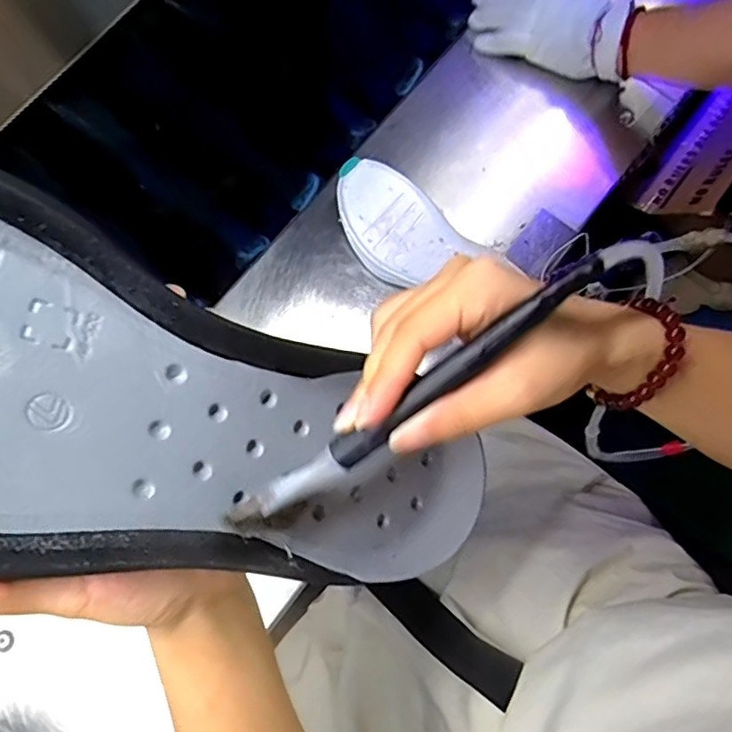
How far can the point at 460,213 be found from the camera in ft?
1.971

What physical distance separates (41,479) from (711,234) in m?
0.430

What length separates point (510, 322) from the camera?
0.221m

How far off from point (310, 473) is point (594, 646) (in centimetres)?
17.6

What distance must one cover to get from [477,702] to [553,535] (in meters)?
0.121

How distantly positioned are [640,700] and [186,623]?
19.6 cm

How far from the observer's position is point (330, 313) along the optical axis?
57.0cm

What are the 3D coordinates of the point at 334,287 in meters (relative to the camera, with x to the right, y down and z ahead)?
(-0.031, -0.078, 0.578)

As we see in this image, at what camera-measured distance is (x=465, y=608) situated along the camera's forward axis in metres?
0.392

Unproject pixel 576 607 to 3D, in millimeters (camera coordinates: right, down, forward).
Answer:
(134, 154, 371)

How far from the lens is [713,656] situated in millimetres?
239

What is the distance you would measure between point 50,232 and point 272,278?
0.377 meters

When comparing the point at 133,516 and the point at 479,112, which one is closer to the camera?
the point at 133,516

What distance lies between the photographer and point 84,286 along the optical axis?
21.7 centimetres

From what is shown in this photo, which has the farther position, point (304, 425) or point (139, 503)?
point (304, 425)

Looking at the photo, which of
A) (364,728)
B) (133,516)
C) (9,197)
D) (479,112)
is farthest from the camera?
(479,112)

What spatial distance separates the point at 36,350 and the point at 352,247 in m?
0.396

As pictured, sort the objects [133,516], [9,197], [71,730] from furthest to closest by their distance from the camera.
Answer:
[71,730] → [133,516] → [9,197]

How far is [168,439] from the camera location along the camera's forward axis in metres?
0.235

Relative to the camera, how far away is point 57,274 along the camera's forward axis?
0.695ft

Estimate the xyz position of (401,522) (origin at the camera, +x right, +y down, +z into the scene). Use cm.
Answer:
(1.9, 8.3, 30.8)

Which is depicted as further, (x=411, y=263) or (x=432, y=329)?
(x=411, y=263)

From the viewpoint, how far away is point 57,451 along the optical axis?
0.213m
